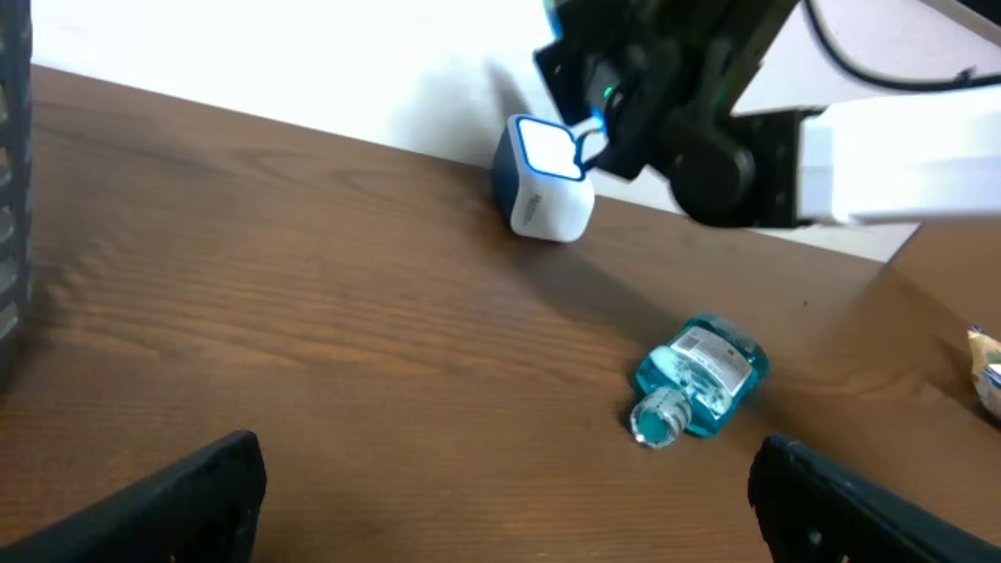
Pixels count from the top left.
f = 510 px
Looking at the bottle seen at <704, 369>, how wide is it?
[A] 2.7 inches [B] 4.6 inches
[A]
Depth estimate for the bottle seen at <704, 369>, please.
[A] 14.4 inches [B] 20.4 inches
[A]
